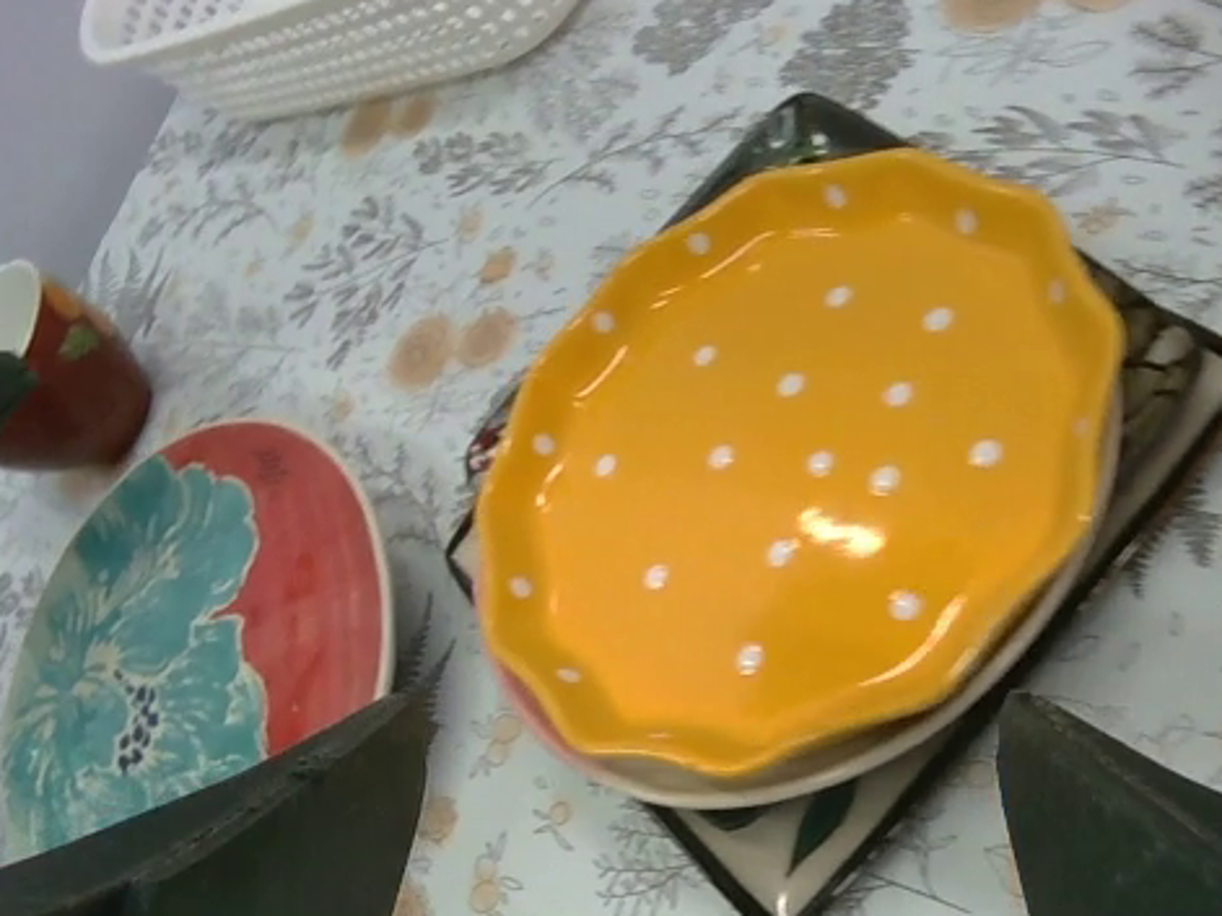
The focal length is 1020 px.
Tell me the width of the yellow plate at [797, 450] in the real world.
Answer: 0.190 meters
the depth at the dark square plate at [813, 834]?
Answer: 0.294 meters
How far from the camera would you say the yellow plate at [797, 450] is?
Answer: 0.291 meters
